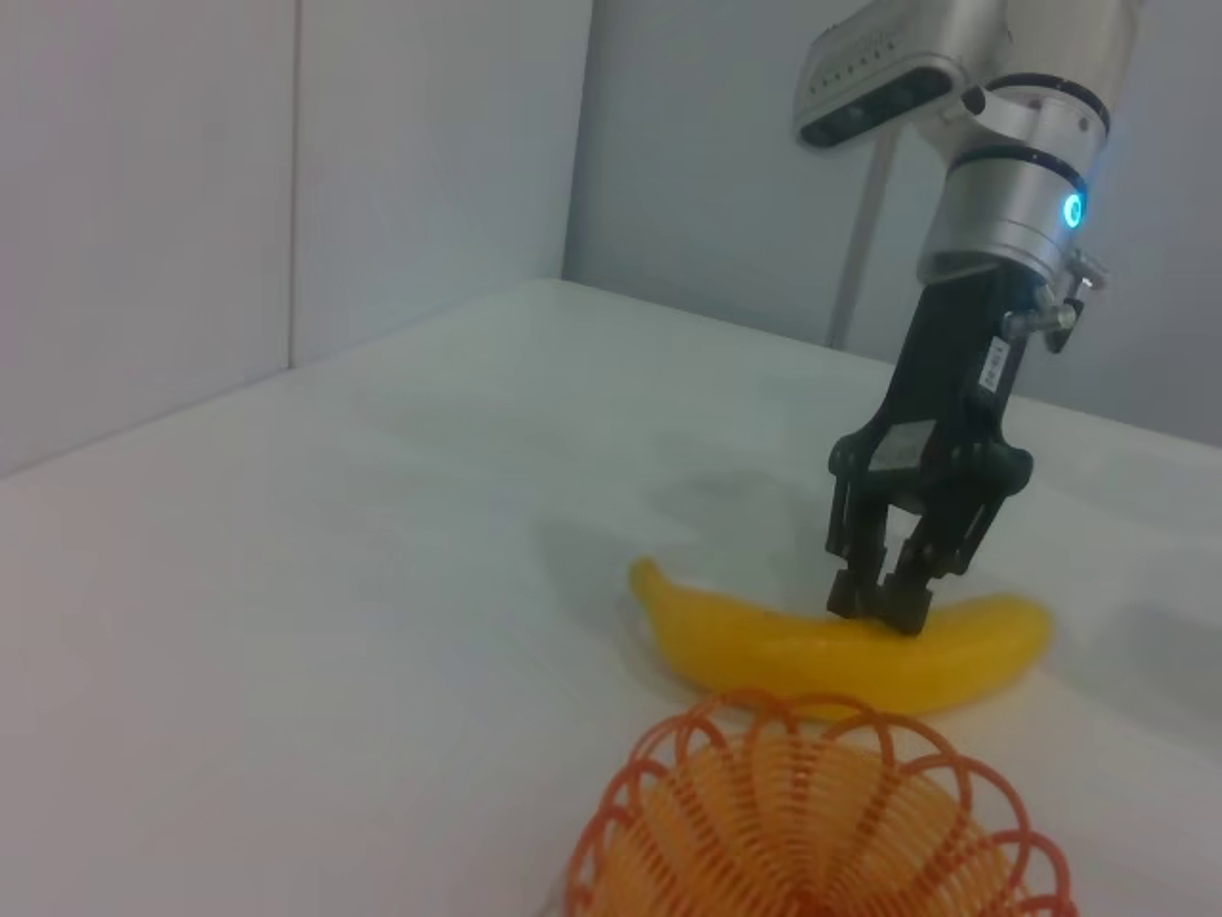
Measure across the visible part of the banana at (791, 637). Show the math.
Physical size ≈ 15.7 cm
Opposite edges: (652, 624), (1034, 662)
Size in pixels = √((1034 − 652)² + (662 − 624)²) = 384 px
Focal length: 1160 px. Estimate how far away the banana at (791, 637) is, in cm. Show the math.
Depth = focal length × physical size ÷ size in pixels = 1160 × 15.7 ÷ 384 = 47.4 cm
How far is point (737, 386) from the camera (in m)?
0.80
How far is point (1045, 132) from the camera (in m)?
0.46
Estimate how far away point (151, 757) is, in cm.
37.7
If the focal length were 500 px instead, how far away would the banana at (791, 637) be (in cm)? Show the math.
Depth = focal length × physical size ÷ size in pixels = 500 × 15.7 ÷ 384 = 20.4 cm
